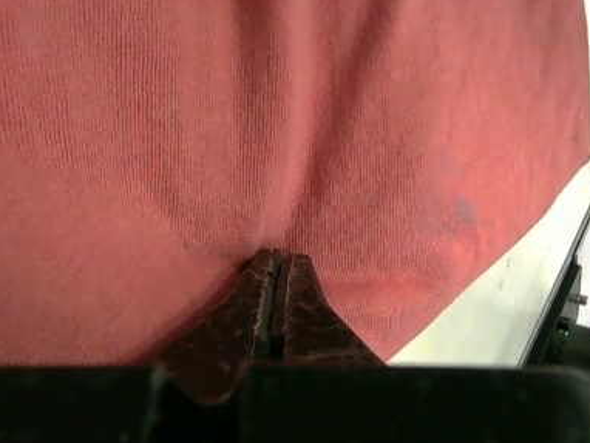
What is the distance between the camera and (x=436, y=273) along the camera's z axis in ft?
0.680

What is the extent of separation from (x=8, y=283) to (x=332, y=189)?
0.085 m

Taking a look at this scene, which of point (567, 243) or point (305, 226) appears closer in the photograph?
point (305, 226)

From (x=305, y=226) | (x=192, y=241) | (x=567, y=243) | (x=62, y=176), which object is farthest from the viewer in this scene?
(x=567, y=243)

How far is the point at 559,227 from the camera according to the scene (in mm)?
514

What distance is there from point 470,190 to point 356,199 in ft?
0.235

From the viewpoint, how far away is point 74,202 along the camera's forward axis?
10.1 cm

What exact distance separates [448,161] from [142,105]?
11.9cm

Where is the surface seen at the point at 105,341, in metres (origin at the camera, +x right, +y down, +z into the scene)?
(-0.035, 0.022, 0.114)

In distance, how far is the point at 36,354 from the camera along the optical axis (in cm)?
10.3

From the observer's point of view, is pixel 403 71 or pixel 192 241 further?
pixel 403 71

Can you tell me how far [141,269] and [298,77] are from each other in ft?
0.183

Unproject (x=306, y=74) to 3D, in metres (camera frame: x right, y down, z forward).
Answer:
(0.003, -0.034, 0.141)

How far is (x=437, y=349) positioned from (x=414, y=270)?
4.74 inches

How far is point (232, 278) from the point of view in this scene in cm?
13.9

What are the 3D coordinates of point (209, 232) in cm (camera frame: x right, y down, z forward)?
(-1.8, 0.2, 12.8)

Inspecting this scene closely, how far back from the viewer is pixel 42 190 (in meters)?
0.096

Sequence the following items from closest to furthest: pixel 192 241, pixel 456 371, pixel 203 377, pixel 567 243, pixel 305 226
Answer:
pixel 456 371 → pixel 203 377 → pixel 192 241 → pixel 305 226 → pixel 567 243

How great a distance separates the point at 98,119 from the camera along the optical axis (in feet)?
0.332

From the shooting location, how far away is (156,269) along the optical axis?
0.390 feet

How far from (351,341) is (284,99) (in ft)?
0.210

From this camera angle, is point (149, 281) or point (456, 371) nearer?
point (456, 371)

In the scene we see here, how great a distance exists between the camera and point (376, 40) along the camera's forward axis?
0.512ft
